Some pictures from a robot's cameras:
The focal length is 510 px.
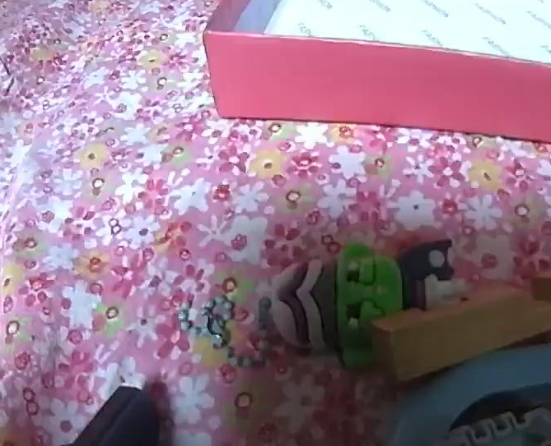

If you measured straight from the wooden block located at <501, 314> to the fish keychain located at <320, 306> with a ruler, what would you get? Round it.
4 cm
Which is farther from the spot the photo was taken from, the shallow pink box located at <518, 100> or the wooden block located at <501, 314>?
The shallow pink box
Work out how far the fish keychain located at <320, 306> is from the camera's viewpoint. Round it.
11 cm
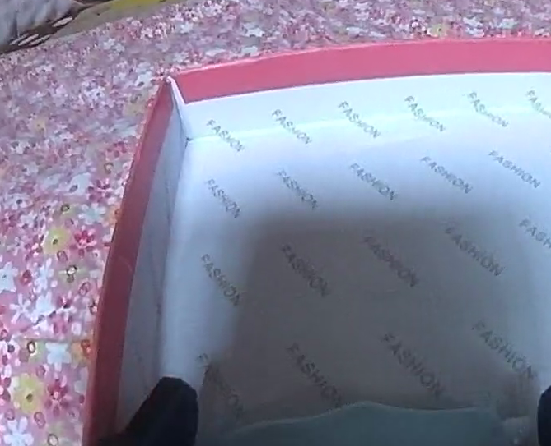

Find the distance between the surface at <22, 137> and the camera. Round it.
27 cm
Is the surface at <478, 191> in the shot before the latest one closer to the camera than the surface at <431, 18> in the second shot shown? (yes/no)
Yes
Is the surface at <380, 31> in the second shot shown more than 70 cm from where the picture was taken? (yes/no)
No
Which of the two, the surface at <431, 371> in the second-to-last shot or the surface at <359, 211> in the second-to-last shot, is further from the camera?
The surface at <359, 211> in the second-to-last shot
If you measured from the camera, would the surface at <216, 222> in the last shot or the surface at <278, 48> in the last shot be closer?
The surface at <216, 222> in the last shot
